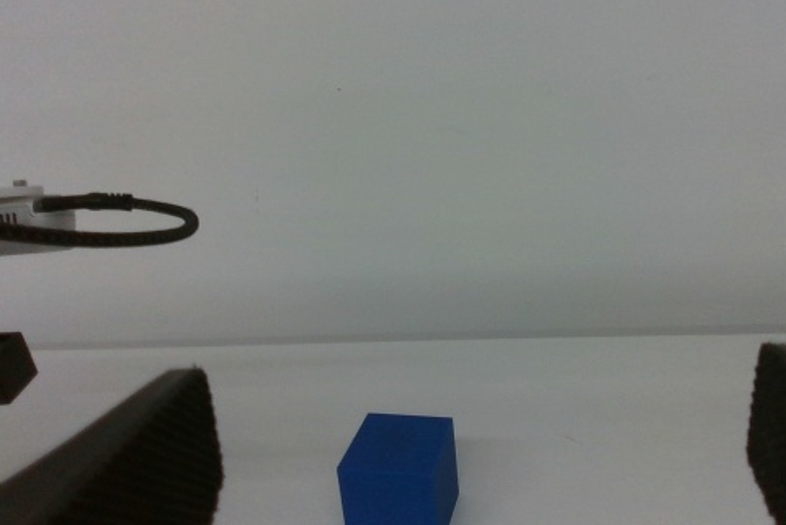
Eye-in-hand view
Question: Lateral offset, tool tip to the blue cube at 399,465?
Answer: 3.6 cm to the left

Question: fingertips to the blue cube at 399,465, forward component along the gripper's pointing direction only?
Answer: 21.5 cm

